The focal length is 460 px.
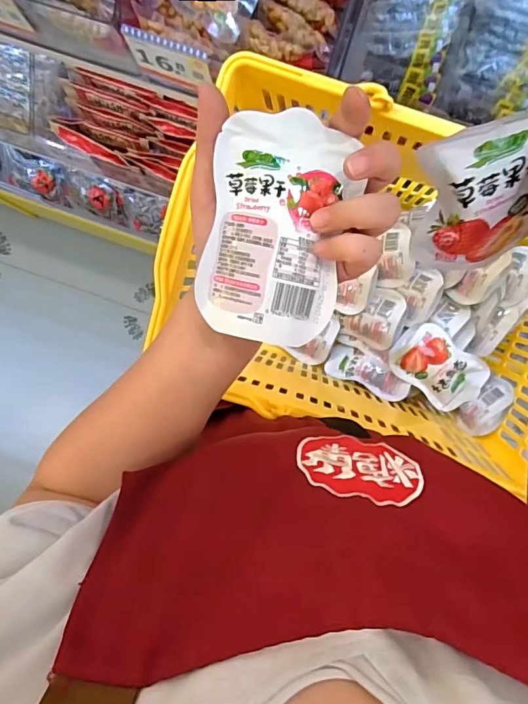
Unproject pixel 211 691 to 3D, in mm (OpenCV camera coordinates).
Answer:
(-18, 118, 161)

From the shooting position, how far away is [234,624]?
178 mm

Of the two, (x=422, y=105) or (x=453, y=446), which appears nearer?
(x=422, y=105)

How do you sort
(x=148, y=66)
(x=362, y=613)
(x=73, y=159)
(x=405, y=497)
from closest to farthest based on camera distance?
1. (x=362, y=613)
2. (x=405, y=497)
3. (x=148, y=66)
4. (x=73, y=159)

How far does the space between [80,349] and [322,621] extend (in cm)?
164.7

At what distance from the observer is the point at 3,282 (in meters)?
1.497

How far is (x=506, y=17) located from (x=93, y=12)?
1.365ft

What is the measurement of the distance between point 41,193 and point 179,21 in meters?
0.627

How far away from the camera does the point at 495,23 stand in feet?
1.483

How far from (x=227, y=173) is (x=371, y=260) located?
95mm

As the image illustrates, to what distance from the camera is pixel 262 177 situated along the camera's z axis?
0.842 ft

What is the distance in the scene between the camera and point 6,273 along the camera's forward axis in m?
1.496

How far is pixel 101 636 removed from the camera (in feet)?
0.576

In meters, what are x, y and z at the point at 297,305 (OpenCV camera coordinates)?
(0.019, -0.027, 0.268)

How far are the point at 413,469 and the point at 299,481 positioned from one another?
76 millimetres

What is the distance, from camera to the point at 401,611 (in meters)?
0.171

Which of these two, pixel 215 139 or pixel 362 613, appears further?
pixel 215 139

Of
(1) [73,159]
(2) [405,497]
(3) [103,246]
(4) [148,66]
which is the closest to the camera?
(2) [405,497]

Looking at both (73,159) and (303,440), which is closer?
(303,440)

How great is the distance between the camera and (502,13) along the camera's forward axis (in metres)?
0.451

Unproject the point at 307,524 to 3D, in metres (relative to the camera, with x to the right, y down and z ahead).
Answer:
(0.021, 0.082, 0.220)

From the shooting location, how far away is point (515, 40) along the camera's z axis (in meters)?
0.449

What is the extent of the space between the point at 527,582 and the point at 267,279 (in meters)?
0.198
